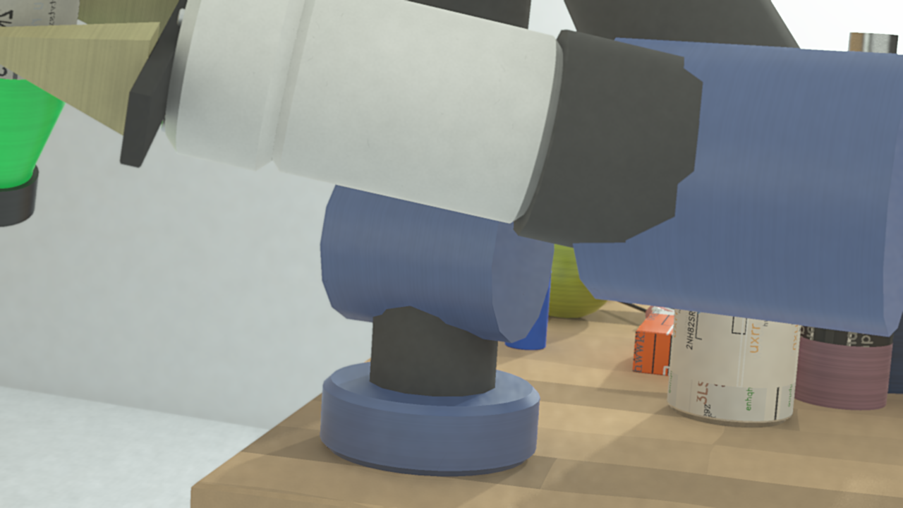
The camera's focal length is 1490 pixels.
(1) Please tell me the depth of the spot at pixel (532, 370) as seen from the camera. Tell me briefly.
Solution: Approximately 0.980 m.
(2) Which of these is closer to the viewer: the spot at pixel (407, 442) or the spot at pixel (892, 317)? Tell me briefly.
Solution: The spot at pixel (892, 317) is closer to the camera.
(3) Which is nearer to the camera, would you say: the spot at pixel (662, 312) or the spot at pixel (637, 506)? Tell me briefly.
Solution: The spot at pixel (637, 506), by the look of it.
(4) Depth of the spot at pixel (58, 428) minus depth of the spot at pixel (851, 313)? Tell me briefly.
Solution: Depth difference is 3.391 m.
